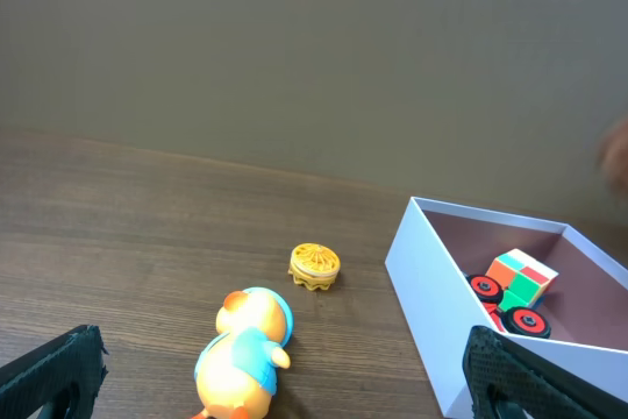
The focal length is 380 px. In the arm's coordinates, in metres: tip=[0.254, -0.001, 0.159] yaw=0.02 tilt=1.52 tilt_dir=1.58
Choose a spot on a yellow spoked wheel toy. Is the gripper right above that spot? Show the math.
Yellow spoked wheel toy: pixel (314, 261)
Where the gripper would land: below the picture
Error right in the picture ≈ 0.060 m
Error up in the picture ≈ 0.244 m
Picture right, in the arm's axes = (cos(yaw), sin(yaw)) = (cos(0.02), sin(0.02)) = (1.000, 0.020)
Picture up, in the arm's axes = (-sin(yaw), cos(yaw)) = (-0.020, 1.000)
Move = error right × picture right + error up × picture up = 0.060 × (1.000, 0.020) + 0.244 × (-0.020, 1.000) = (0.055, 0.245) m
Goal = tip + move = (0.254, -0.001) + (0.055, 0.245) = (0.309, 0.244) m
Distance to move = √(0.055² + 0.245²) = 0.251 m
Lined up (within 0.02 m)? 0.251 ≥ 0.02, so no
